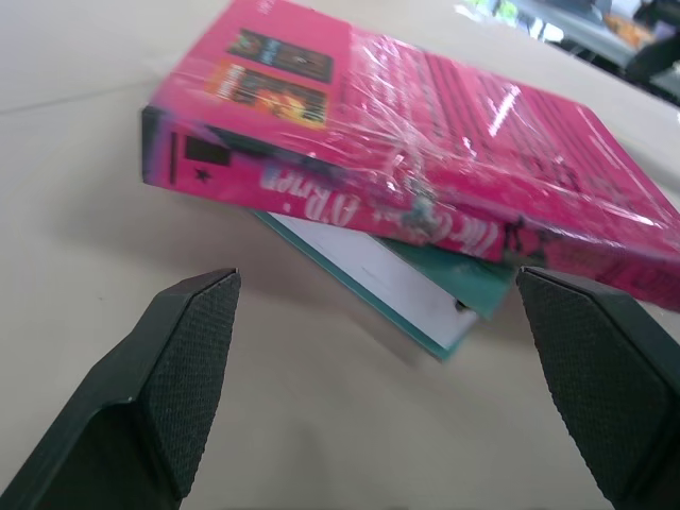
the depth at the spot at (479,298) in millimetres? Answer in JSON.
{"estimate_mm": 164}
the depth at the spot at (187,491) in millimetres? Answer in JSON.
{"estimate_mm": 69}
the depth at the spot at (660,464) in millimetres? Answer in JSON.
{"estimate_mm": 61}
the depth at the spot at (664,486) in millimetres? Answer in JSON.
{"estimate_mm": 61}
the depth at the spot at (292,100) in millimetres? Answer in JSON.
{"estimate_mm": 160}
